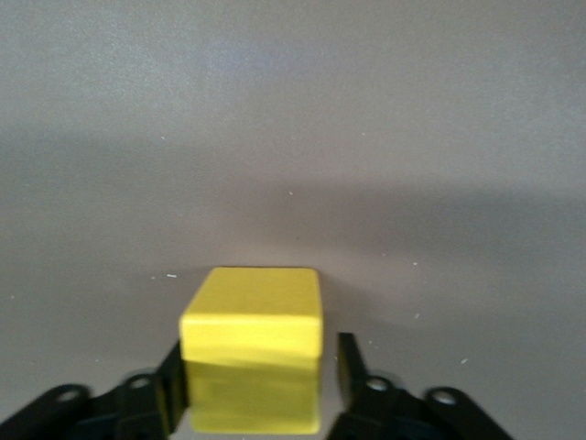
(1) Need depth of the yellow block located at <254, 341> from the camera.
Solution: 0.121 m
(2) The spot at <178, 362> is how far from the camera?
Solution: 0.130 m
(3) Less than 0.1 m between the lens and the spot at <152, 224>?
Solution: no
(4) What's the distance to the spot at <164, 390> from the camera position?
Solution: 0.118 m
